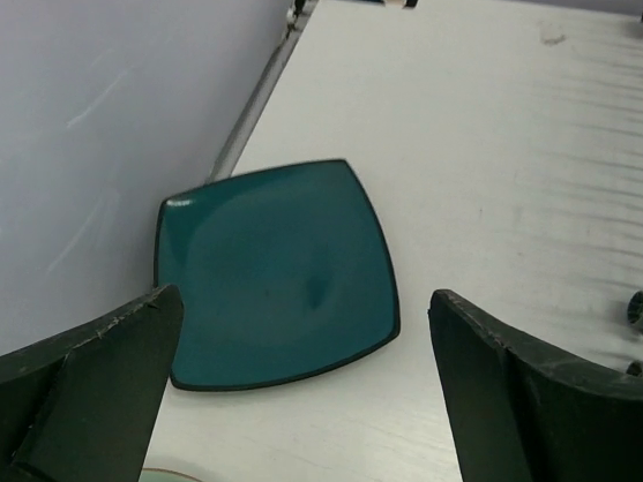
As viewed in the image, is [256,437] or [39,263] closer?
[39,263]

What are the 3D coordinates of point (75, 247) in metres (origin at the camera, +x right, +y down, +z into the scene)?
(-0.171, 0.004, 0.312)

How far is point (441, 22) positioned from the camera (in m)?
0.509

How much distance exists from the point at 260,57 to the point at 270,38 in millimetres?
38

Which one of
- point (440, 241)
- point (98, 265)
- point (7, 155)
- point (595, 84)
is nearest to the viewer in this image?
point (7, 155)

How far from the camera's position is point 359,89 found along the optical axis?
47.0 centimetres

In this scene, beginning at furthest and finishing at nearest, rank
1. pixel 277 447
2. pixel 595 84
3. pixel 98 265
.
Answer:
pixel 595 84 > pixel 98 265 > pixel 277 447

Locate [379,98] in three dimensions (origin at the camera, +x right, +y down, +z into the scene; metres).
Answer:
(0.059, -0.144, 0.462)

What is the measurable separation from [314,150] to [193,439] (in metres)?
0.271

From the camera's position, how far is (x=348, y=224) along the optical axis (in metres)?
0.373

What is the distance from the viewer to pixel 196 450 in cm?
31.8

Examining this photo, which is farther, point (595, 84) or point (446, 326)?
point (595, 84)

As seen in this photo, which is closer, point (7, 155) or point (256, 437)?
point (7, 155)

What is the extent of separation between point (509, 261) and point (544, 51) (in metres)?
0.254

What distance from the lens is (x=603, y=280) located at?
1.162 ft

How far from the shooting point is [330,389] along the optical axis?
0.331m

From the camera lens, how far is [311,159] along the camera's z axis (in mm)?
432

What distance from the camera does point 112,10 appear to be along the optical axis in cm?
29.7

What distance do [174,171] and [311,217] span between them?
138mm

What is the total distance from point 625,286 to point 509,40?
0.287 metres

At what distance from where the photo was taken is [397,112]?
451mm

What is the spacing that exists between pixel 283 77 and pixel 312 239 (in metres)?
0.211

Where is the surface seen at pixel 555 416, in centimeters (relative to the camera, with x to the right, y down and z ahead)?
(3.6, 2.7, 6.8)
